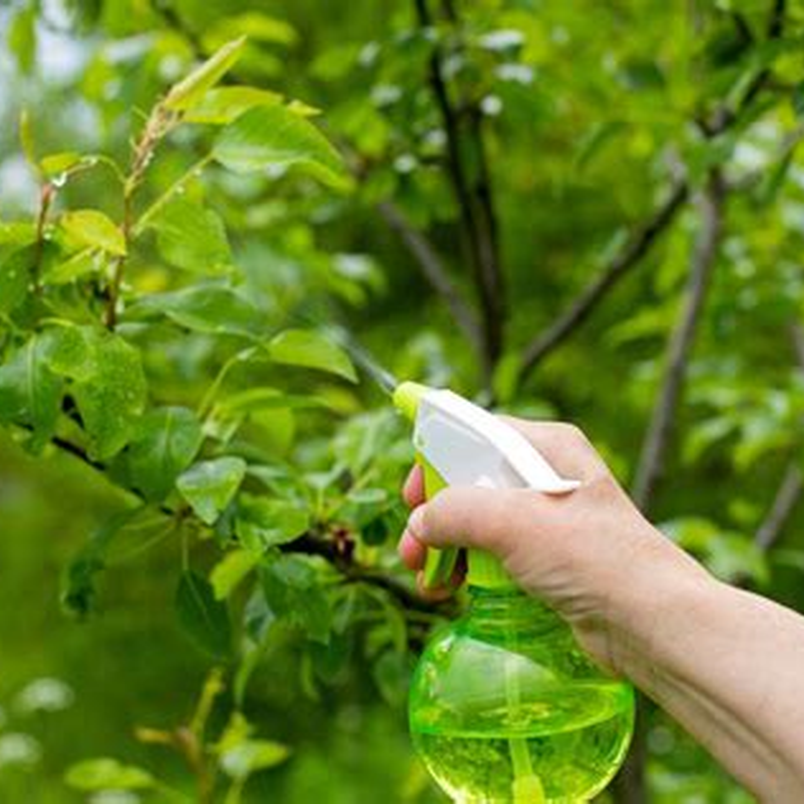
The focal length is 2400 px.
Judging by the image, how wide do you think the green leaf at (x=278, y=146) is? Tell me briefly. About 3 centimetres.
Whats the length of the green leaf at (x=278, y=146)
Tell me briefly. 7 centimetres or so.
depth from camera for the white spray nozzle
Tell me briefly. Close to 115 centimetres.
